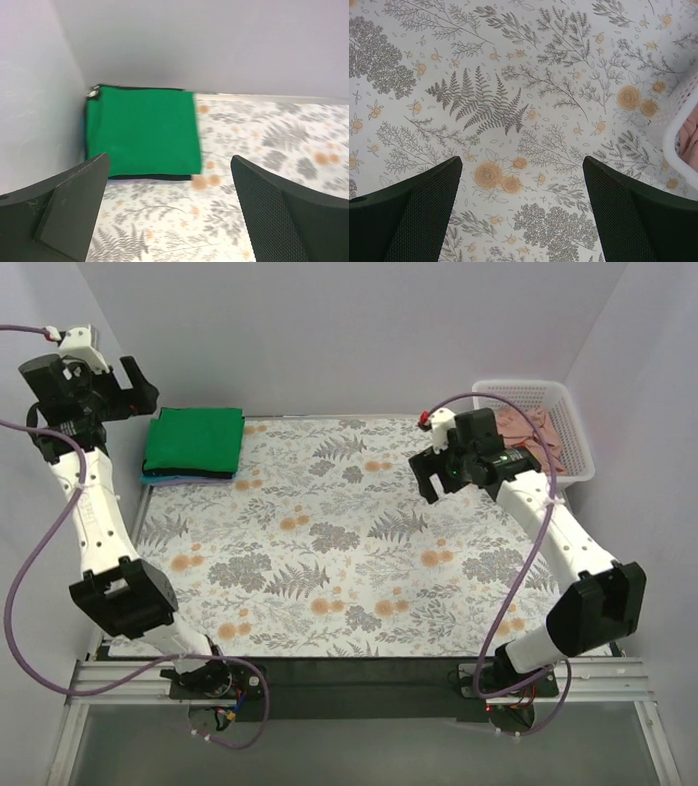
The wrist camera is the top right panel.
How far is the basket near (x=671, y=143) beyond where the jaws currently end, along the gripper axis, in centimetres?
7.6 cm from the fingertips.
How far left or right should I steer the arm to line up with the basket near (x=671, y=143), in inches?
7.1 in to the right to line up with the basket near (x=671, y=143).
